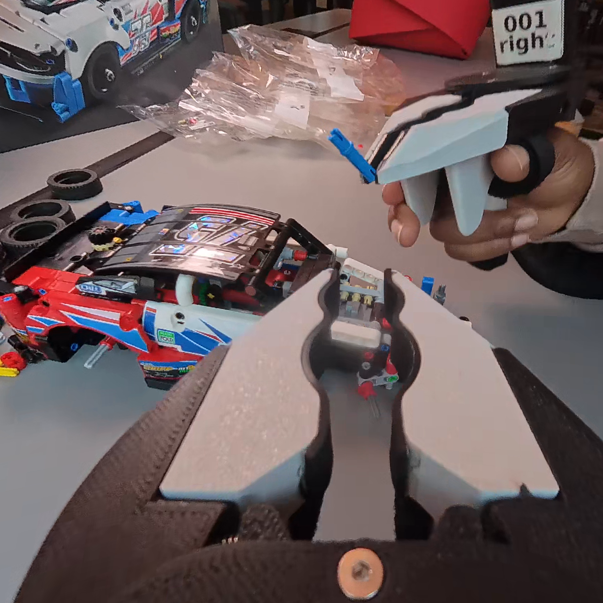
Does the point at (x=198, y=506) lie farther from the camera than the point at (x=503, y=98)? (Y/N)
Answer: N
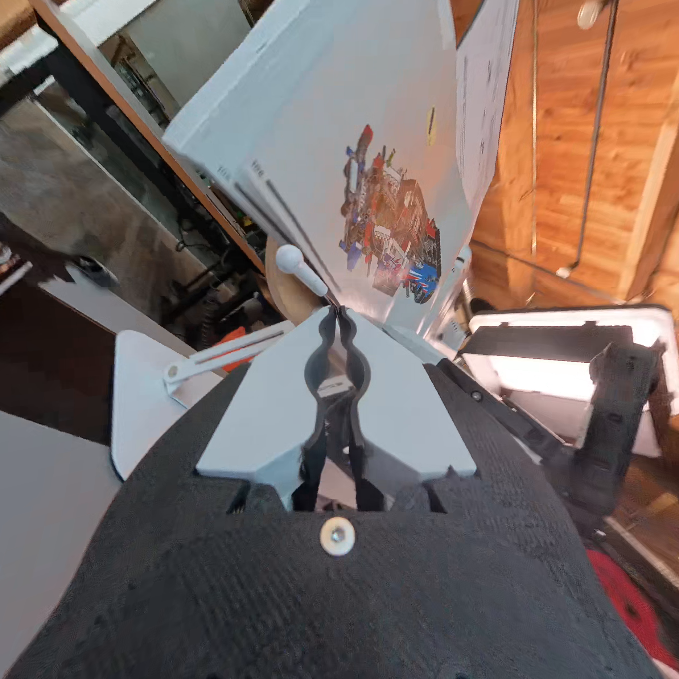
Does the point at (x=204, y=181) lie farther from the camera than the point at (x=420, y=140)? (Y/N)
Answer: Y
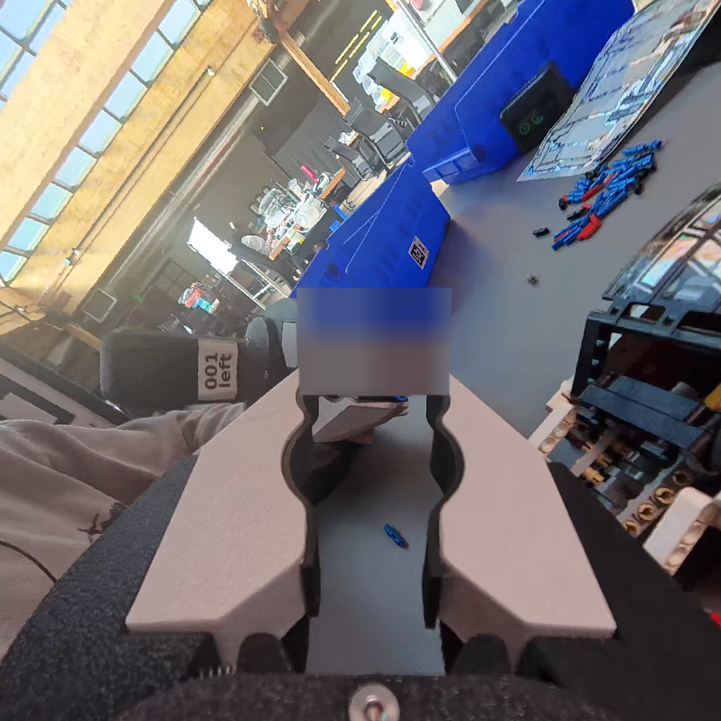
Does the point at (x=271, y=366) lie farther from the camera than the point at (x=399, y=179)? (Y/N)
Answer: N
